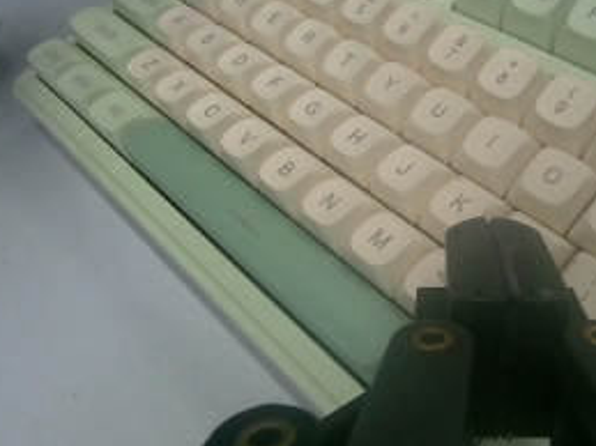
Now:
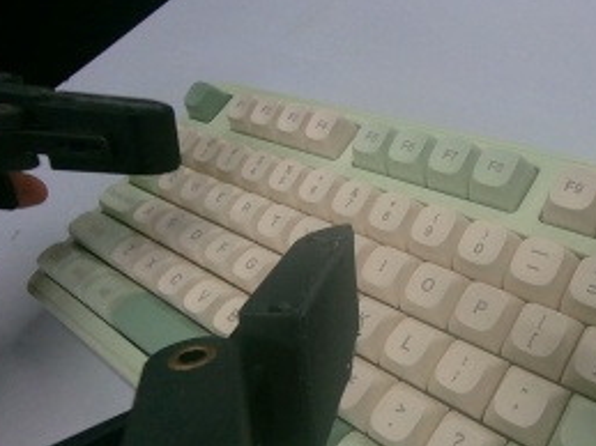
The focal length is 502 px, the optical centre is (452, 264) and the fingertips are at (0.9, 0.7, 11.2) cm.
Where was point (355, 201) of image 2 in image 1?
[460, 52]
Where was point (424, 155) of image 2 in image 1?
[562, 8]
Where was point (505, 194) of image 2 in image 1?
out of view
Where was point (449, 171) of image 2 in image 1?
out of view
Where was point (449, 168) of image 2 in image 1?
out of view
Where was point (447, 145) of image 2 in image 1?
[594, 2]
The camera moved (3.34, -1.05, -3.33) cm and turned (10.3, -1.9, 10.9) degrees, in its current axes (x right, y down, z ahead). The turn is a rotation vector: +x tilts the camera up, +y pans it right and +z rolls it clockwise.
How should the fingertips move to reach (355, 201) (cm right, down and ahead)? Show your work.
In image 1: (460, 52)
Lens distortion: small
With the camera's turn undone = (460, 52) rotated by (-10.3, 1.9, -10.9) degrees = (446, 152)
Shift in x = 446 - 355 = 91 px
Pixels from centre = 446 - 452 = -6 px
Depth = (focal length * move right - pixels from centre * move ahead) / shift = (502 * 3.34 - (-6) * (-3.33)) / 91 = (1676.68 - 19.98) / 91 = 1656.7 / 91 = 18.2 cm
Right of the camera = (x - centre x) * depth / focal length = (355 - 452) * 18.2 / 502 = -3.5 cm
Down from the camera = (y - centre y) * depth / focal length = (201 - 264) * 18.2 / 502 = -2.3 cm
From the fingertips = (right, down, depth) - fingertips = (-3.5, -2.3, 18.2) - (0.9, 0.7, 11.2) = (-4.4, -3.0, 7.0) cm
If I closed now, would that point be between the fingertips? no
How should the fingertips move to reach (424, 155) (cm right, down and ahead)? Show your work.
In image 1: (562, 8)
Lens distortion: small
With the camera's turn undone = (562, 8) rotated by (-10.3, 1.9, -10.9) degrees = (532, 95)
Shift in x = 532 - 424 = 108 px
Pixels from centre = 532 - 452 = 80 px
Depth = (focal length * move right - pixels from centre * move ahead) / shift = (502 * 3.34 - 80 * (-3.33)) / 108 = (1676.68 - (-266.4)) / 108 = 1943.08 / 108 = 18.0 cm
Right of the camera = (x - centre x) * depth / focal length = (424 - 452) * 18.0 / 502 = -1.0 cm
Down from the camera = (y - centre y) * depth / focal length = (155 - 264) * 18.0 / 502 = -3.9 cm
From the fingertips = (right, down, depth) - fingertips = (-1.0, -3.9, 18.0) - (0.9, 0.7, 11.2) = (-1.9, -4.6, 6.8) cm
If I closed now, would that point be between the fingertips? no
